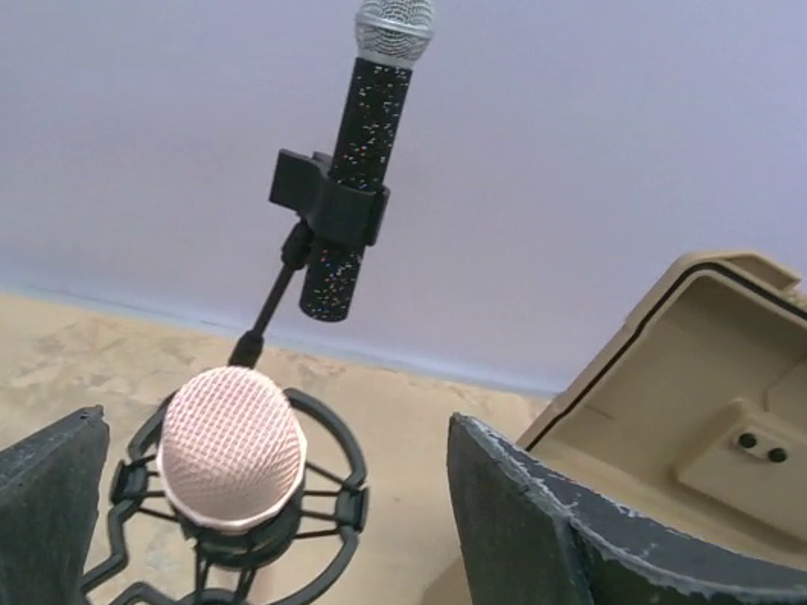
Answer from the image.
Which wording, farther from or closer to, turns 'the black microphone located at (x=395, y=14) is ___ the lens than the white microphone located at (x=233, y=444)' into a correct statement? farther from
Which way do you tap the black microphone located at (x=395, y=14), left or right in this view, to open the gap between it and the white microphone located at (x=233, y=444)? right
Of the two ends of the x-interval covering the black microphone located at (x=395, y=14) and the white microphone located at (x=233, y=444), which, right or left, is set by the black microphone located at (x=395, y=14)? right
